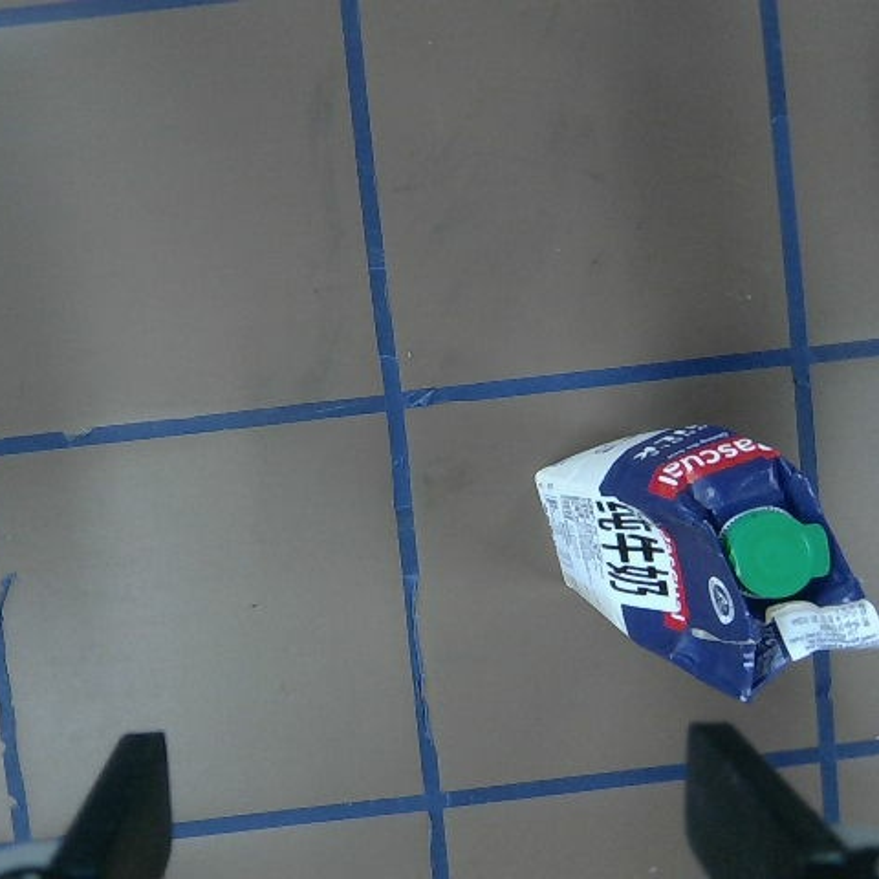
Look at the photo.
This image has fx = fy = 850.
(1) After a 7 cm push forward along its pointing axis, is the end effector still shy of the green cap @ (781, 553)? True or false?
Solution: true
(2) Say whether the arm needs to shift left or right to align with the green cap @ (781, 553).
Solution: right
